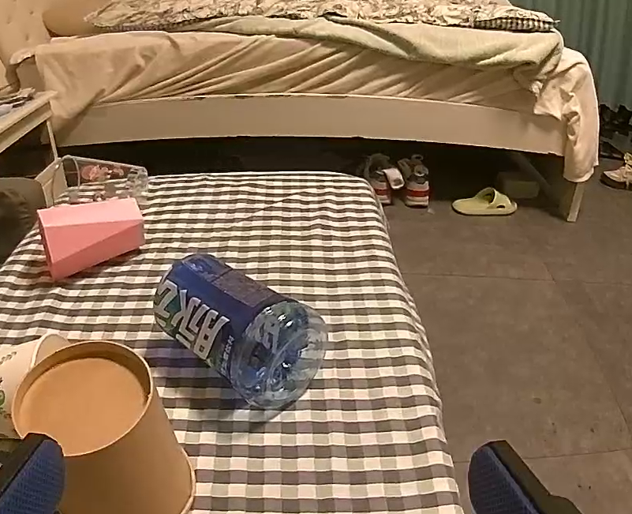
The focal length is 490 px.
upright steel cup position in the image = upright steel cup not visible
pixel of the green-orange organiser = not in view
brown paper cup position in the image = (112, 441)
sensor-to-point at (357, 439) distance = 0.290 m
point-to-point distance the point at (254, 308)–the point at (231, 136) = 1.281 m
pink faceted cup (x, y) = (90, 240)
